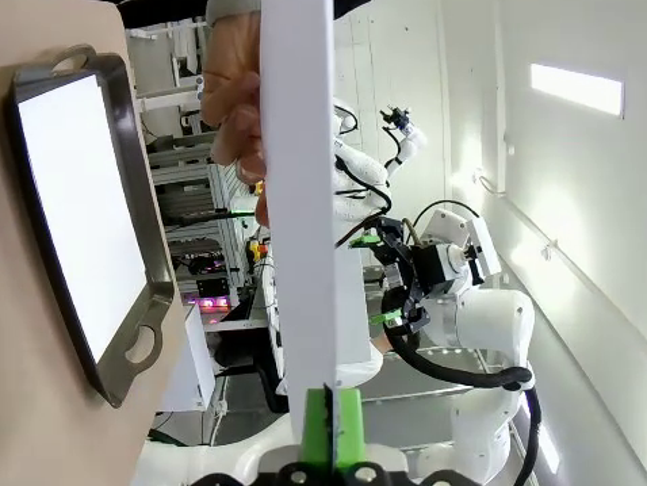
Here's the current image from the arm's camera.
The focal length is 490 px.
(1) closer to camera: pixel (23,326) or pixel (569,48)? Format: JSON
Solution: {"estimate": "pixel (23,326)"}
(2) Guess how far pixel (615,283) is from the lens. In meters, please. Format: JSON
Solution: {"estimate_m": 2.51}
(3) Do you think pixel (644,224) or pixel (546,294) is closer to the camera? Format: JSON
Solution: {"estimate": "pixel (644,224)"}
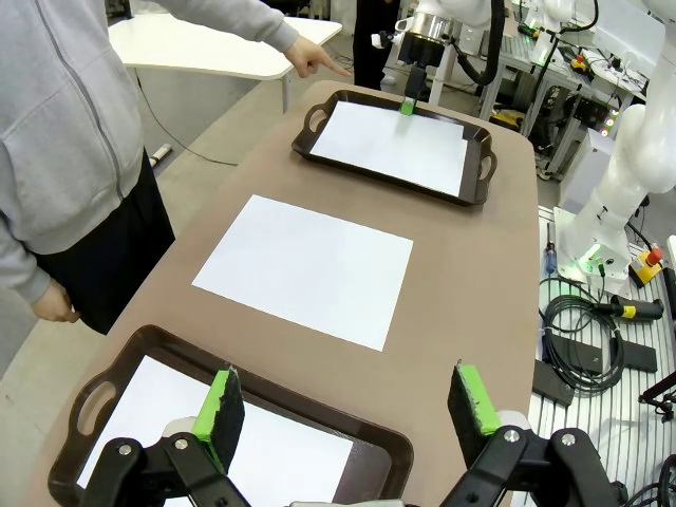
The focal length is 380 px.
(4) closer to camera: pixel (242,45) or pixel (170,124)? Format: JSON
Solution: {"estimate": "pixel (242,45)"}
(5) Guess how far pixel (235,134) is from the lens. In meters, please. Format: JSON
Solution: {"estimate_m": 2.22}
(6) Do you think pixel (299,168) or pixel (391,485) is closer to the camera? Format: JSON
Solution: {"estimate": "pixel (391,485)"}
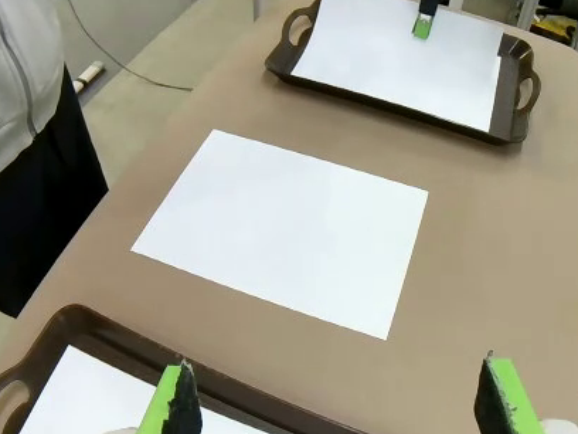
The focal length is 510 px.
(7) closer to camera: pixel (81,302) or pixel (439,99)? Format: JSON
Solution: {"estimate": "pixel (81,302)"}
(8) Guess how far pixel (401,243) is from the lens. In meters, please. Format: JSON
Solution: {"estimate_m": 0.57}
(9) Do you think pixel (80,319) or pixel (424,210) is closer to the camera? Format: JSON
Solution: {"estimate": "pixel (80,319)"}
